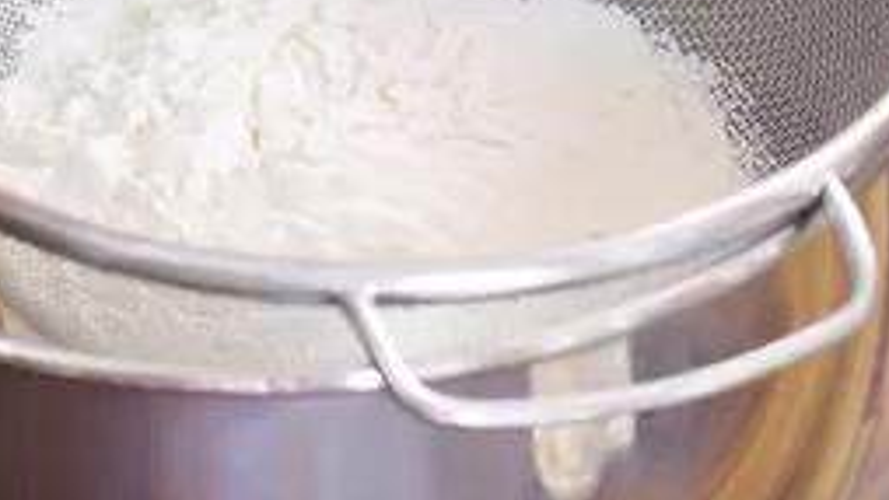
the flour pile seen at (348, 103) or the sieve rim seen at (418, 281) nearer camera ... the sieve rim
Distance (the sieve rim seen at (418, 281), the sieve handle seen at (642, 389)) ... 4.0 cm
